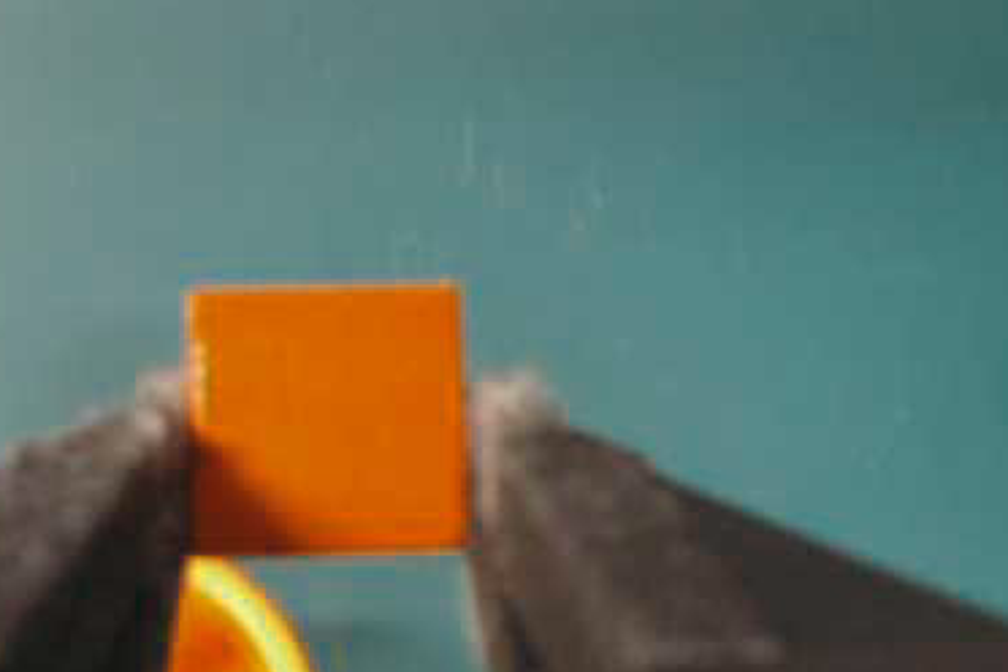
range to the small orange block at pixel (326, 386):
15.4 centimeters
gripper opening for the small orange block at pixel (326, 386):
2.3 centimeters
